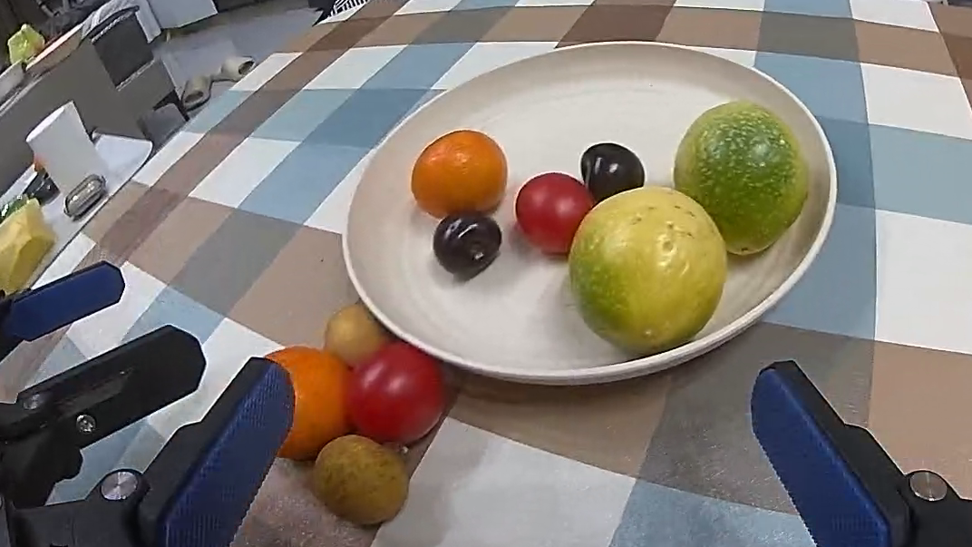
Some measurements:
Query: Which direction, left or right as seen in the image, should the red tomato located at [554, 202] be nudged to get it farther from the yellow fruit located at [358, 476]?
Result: right
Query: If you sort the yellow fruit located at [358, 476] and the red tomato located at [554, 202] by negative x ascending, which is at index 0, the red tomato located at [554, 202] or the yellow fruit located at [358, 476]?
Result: the red tomato
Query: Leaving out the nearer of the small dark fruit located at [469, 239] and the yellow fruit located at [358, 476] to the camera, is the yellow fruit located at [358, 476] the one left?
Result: no
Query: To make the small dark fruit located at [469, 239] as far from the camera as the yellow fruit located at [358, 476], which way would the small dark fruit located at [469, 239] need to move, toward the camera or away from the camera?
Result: toward the camera
